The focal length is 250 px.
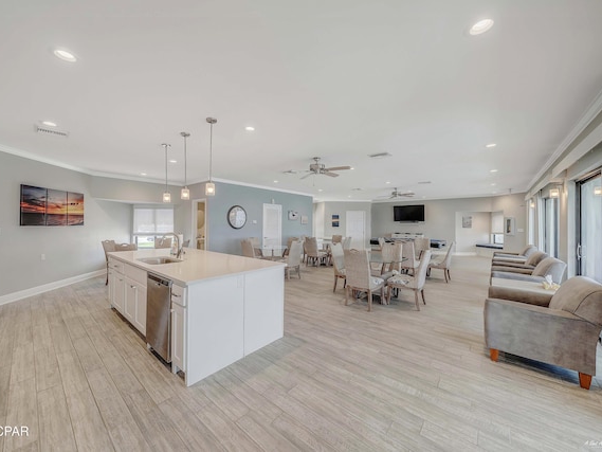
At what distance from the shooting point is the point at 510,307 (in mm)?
2555

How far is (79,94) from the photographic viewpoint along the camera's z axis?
2346mm

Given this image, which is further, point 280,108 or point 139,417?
point 280,108

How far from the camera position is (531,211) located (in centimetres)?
766

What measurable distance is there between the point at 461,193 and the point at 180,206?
1075cm

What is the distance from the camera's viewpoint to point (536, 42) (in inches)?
70.2

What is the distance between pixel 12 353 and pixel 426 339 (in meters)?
4.70

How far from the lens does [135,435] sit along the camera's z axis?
1.60 m

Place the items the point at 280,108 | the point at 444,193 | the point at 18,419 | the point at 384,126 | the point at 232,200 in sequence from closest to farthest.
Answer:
the point at 18,419 < the point at 280,108 < the point at 384,126 < the point at 232,200 < the point at 444,193

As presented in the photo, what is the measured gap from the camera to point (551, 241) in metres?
5.92

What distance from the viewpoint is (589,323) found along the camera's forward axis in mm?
2227

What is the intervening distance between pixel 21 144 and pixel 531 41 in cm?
656

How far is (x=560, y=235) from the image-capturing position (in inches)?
184

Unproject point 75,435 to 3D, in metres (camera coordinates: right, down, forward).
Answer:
(-1.51, 1.40, 1.58)

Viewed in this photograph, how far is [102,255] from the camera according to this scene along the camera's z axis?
624 cm

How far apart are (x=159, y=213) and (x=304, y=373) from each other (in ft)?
23.9

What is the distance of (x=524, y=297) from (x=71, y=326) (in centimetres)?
569

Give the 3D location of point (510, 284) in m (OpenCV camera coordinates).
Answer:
(2.74, 0.77, 3.38)

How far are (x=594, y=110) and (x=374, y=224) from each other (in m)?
11.4

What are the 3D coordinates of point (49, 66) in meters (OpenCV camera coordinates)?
(-2.05, -1.30, 1.91)

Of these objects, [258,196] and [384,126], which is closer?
[384,126]

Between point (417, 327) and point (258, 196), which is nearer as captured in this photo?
point (417, 327)

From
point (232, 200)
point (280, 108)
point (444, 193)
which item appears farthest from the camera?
point (444, 193)
